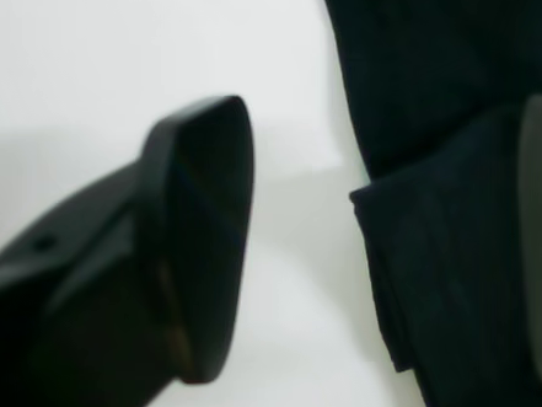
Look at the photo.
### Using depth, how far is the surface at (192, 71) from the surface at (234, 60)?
16 mm

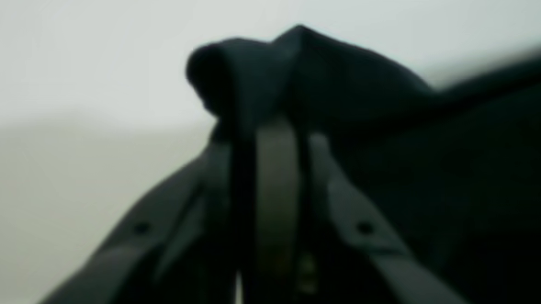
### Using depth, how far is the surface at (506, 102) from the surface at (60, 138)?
187 mm

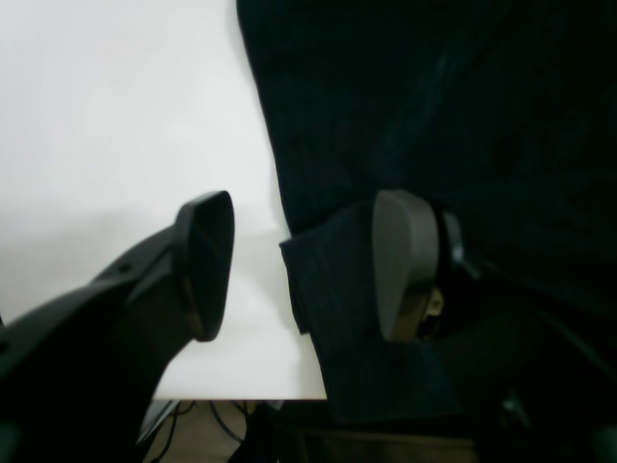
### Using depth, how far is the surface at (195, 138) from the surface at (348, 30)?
102 mm

